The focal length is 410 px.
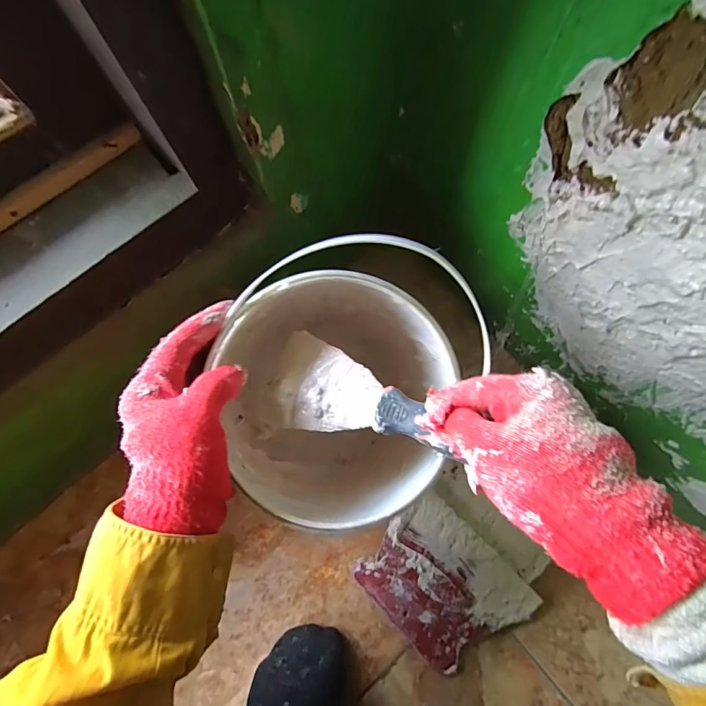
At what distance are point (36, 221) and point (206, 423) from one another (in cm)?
21.5

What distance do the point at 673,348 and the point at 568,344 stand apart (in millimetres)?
104

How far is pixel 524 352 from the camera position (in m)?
0.488

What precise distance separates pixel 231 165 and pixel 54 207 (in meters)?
0.137

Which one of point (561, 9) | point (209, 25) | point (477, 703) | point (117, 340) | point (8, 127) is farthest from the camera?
point (477, 703)

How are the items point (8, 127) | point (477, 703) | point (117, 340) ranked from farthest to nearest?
point (477, 703), point (117, 340), point (8, 127)

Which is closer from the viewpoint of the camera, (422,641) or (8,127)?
(8,127)

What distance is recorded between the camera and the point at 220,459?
248 mm

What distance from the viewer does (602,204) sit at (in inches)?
11.08

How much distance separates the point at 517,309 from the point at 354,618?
376 mm

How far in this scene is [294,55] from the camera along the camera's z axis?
24.9 cm

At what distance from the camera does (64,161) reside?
297 millimetres

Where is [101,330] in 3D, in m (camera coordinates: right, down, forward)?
(-0.213, -0.019, 0.342)

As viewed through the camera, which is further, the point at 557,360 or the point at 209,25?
the point at 557,360

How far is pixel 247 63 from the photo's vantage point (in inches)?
9.12

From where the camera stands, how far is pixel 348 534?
453 mm

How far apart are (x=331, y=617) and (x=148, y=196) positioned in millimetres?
436

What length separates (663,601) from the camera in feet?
0.534

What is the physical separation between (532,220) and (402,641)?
43.6 cm

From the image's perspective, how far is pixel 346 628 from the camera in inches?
16.80

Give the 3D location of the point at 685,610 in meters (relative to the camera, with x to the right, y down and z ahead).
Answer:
(0.133, 0.103, 0.162)

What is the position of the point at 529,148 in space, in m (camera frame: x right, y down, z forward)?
(0.132, -0.153, 0.303)

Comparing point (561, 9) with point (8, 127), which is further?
point (8, 127)
